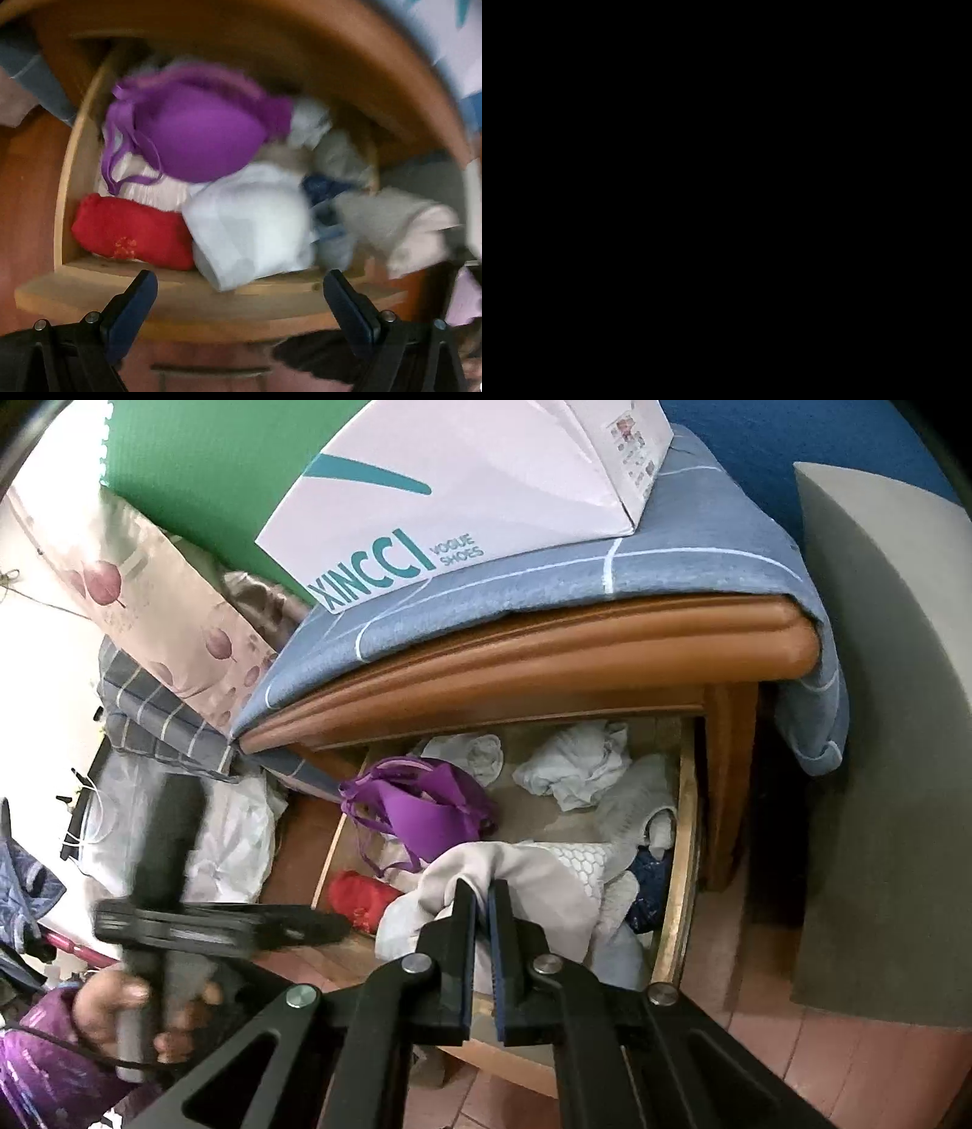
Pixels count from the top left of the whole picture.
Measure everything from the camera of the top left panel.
Q1. Checking: how far is the purple bra at column 201, row 135 from my camera right now? Give it in centimeters. Tell me briefly.
A1. Somewhere near 16.2 cm.

Q2. Tell which is farther away: the open wooden drawer at column 173, row 302 or the white garment at column 253, row 226. Tell me briefly.
A2. The white garment.

Q3. Measure how far the surface at column 313, row 93 and the open wooden drawer at column 173, row 302 are from each other. Give it in centimeters. Tell me briefly.
A3. Roughly 31.4 cm in a straight line.

Q4. Quick one: depth of the surface at column 368, row 258? Give it in centimeters. Tell me briefly.
A4. Approximately 23.8 cm.

Q5. I want to know how far the surface at column 405, row 139 is from the purple bra at column 201, row 135. Give it in centimeters. Tell me briefly.
A5. Looks like 24.9 cm.

Q6. What depth does the camera see the surface at column 405, row 139 at? Give it in centimeters. Answer in a sentence.
A6. Its depth is about 20.7 cm.

Q7. How far is it from the white garment at column 253, row 226 over to the surface at column 223, row 242? Give it in centimeters. Tell me briefly.
A7. Estimated: 3.0 cm.

Q8. The surface at column 223, row 242 is how far from the camera? Give it in centimeters. Tell me briefly.
A8. 17.2 cm.

